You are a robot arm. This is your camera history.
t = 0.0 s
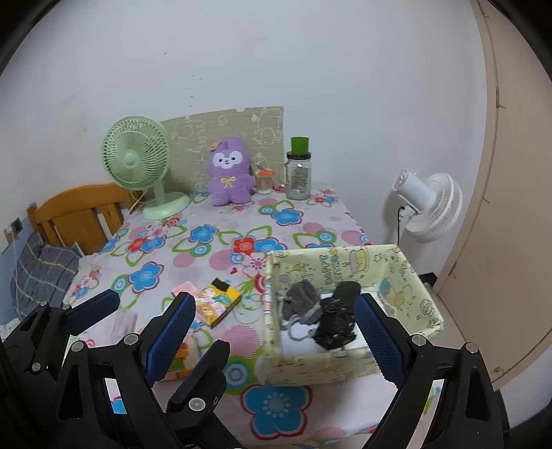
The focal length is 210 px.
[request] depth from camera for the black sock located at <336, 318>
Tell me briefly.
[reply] Looks like 23.7 centimetres.
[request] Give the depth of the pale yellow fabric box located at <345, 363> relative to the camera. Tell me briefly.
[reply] Close to 15.6 centimetres.
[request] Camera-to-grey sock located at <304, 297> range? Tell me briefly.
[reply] 26.7 centimetres, roughly.
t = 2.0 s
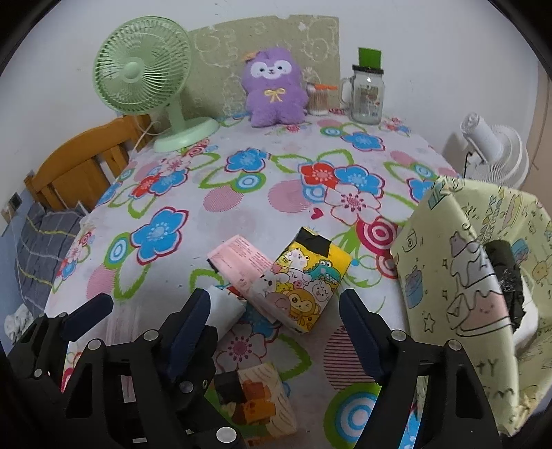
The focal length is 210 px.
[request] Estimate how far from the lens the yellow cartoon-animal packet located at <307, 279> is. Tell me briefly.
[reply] Estimated at 14.8 centimetres.
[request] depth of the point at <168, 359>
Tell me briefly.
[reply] Around 6.1 centimetres.
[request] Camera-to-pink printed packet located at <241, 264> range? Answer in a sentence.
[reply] I'd say 18.6 centimetres.
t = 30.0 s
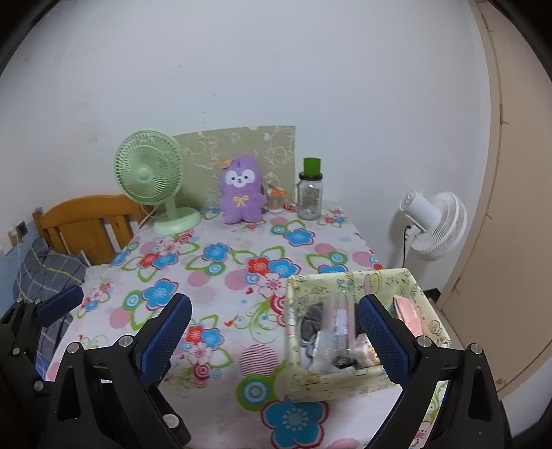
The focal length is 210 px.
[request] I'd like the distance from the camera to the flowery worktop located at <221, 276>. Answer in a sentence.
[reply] It's 43.5 centimetres away.
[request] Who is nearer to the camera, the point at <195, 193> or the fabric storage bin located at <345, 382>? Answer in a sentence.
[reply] The fabric storage bin located at <345, 382> sits closer.
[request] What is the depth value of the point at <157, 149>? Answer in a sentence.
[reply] The camera is 43.6 centimetres from the point at <157, 149>.
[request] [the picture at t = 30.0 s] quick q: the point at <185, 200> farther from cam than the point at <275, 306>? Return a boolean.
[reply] True
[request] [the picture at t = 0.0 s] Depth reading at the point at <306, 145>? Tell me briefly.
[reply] About 55.1 centimetres from the camera.
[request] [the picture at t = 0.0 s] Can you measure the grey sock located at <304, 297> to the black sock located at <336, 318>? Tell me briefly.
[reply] 5.2 centimetres or so.
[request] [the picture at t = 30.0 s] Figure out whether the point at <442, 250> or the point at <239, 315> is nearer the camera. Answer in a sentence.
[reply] The closer one is the point at <239, 315>.
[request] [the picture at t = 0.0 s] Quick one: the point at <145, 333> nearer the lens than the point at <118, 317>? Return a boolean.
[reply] True
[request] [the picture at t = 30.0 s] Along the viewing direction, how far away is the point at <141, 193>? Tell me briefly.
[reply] Somewhere near 48.7 centimetres.
